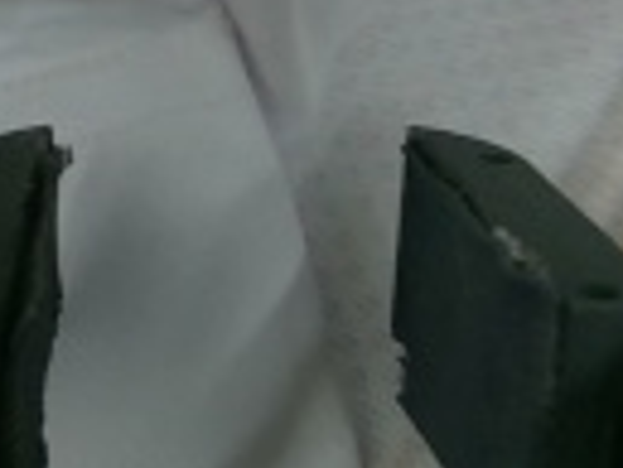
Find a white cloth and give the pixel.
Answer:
(89, 16)

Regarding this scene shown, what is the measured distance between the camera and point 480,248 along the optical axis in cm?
8.7

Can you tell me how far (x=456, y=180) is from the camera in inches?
3.71

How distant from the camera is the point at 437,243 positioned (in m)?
0.10

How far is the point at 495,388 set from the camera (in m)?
0.09
